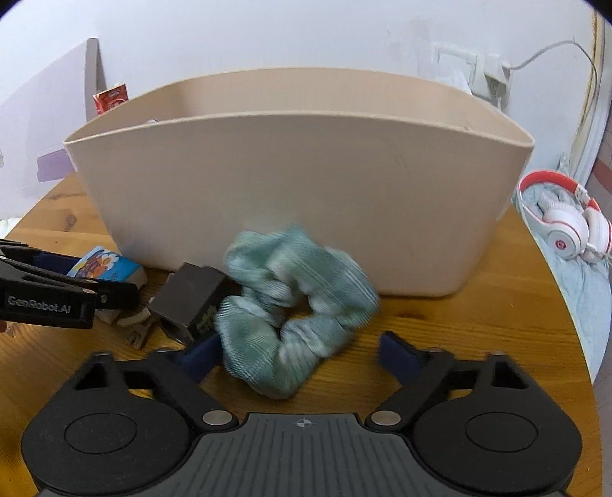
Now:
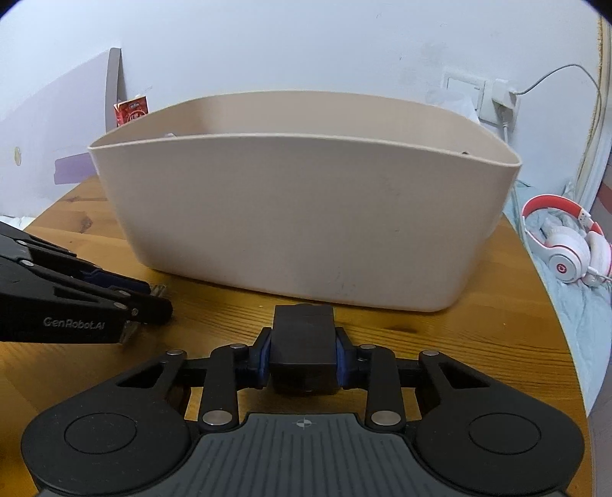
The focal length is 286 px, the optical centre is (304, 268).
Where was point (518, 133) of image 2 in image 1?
[512, 107]
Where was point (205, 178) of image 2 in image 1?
[192, 165]
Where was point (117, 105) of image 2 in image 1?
[96, 96]
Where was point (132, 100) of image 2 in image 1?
[112, 89]
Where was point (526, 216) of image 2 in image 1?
[523, 191]
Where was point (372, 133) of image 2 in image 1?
[366, 109]
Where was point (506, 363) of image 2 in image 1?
[516, 346]
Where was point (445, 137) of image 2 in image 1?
[443, 112]
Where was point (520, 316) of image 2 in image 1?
[526, 296]
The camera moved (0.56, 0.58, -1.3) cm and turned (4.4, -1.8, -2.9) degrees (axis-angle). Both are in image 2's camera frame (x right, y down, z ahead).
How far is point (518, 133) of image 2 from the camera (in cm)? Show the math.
Match in image 1: (512, 107)
Lens distortion: too large to triangulate
Depth by eye ≈ 41.5 cm
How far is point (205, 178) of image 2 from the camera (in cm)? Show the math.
Match in image 1: (192, 165)
Lens distortion: too large to triangulate
Depth by eye ≈ 12.9 cm
